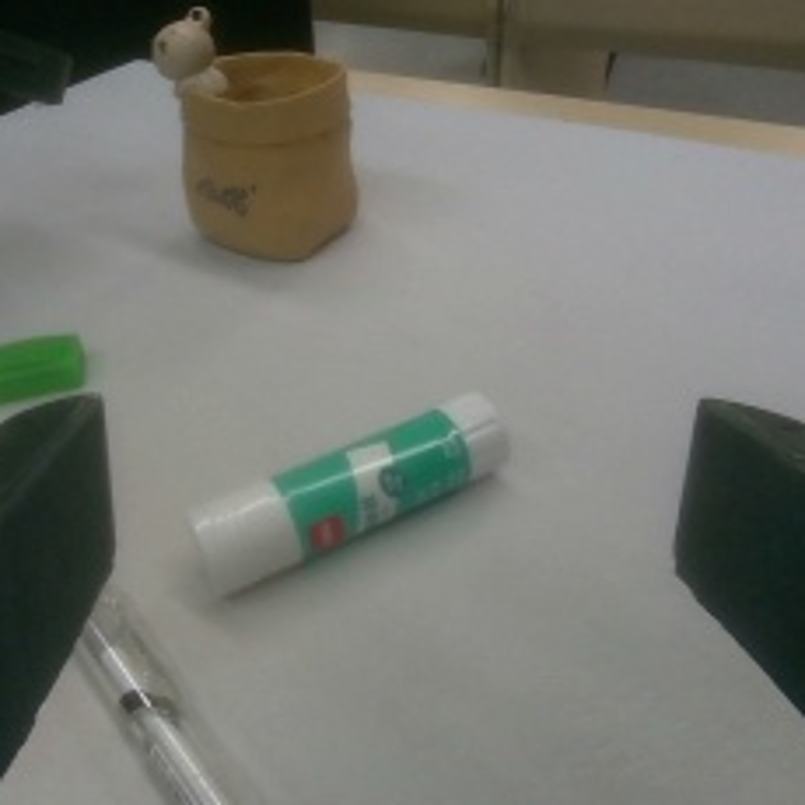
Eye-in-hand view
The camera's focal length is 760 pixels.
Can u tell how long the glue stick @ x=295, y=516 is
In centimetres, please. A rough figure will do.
9 centimetres
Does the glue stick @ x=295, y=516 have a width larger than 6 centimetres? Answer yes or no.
no
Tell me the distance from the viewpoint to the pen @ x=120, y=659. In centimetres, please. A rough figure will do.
20 centimetres
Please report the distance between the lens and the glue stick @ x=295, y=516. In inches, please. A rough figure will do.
8 inches
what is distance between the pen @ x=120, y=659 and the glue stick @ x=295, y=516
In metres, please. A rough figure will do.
0.06 metres
